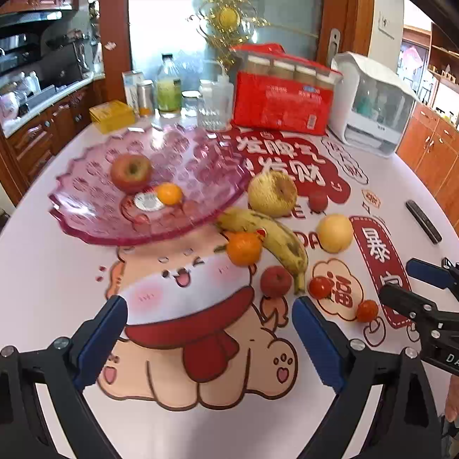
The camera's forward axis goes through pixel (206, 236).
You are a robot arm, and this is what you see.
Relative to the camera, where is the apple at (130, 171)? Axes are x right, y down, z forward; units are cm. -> (-11.1, -9.9, 29.1)
